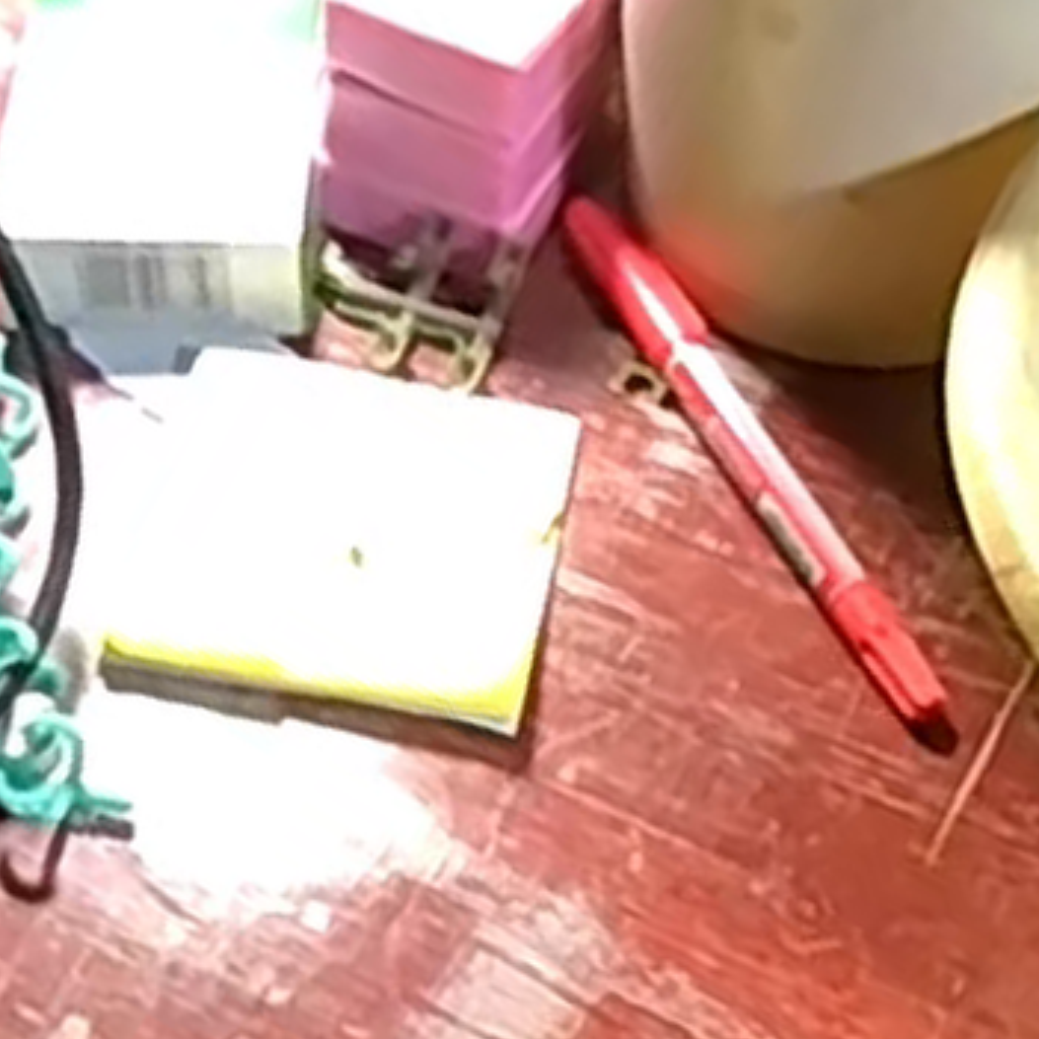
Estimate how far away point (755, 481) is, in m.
0.404
